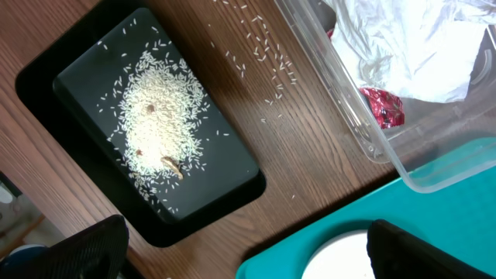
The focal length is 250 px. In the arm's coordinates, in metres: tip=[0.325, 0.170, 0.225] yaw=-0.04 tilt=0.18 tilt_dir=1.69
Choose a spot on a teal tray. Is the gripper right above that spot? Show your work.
Teal tray: pixel (448, 216)
Where the gripper would land: (253, 116)
Error right in the image ~ 0.272 m
Error up in the image ~ -0.134 m
Image right, in the arm's axes = (cos(yaw), sin(yaw)) = (cos(-0.04), sin(-0.04)) = (0.999, -0.040)
Image up, in the arm's axes = (-sin(yaw), cos(yaw)) = (0.040, 0.999)
Move = error right * image right + error up * image up = 0.272 * (0.999, -0.040) + (-0.134) * (0.040, 0.999) = (0.266, -0.145) m
New position = tip + move = (0.325, 0.170) + (0.266, -0.145) = (0.591, 0.025) m
Length of the move = sqrt(0.266**2 + (-0.145)**2) = 0.303 m
Lined up (within 0.02 m)? 0.303 >= 0.02, so no
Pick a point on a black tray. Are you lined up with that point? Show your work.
Black tray: pixel (63, 82)
Where the gripper would land: (253, 116)
Error right in the image ~ -0.242 m
Error up in the image ~ 0.038 m
Image right, in the arm's axes = (cos(yaw), sin(yaw)) = (cos(-0.04), sin(-0.04)) = (0.999, -0.040)
Image up, in the arm's axes = (-sin(yaw), cos(yaw)) = (0.040, 0.999)
Move = error right * image right + error up * image up = -0.242 * (0.999, -0.040) + 0.038 * (0.040, 0.999) = (-0.240, 0.048) m
New position = tip + move = (0.325, 0.170) + (-0.240, 0.048) = (0.085, 0.218) m
Length of the move = sqrt((-0.240)**2 + 0.048**2) = 0.245 m
Lined up (within 0.02 m)? 0.245 >= 0.02, so no
